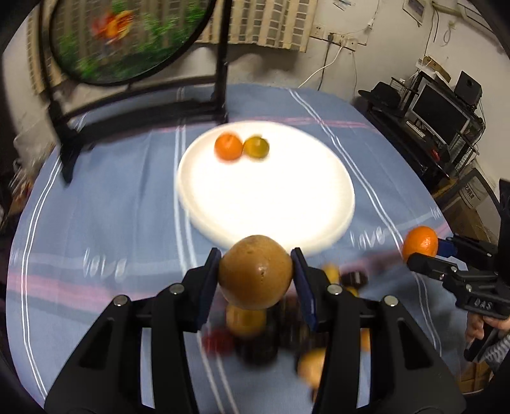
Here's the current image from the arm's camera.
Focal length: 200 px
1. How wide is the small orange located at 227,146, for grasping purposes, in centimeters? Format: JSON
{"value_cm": 4.4}
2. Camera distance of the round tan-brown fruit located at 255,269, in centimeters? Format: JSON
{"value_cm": 9.7}
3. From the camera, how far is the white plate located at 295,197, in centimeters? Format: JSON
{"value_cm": 28.2}
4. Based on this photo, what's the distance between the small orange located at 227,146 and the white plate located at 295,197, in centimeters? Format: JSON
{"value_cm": 12.7}
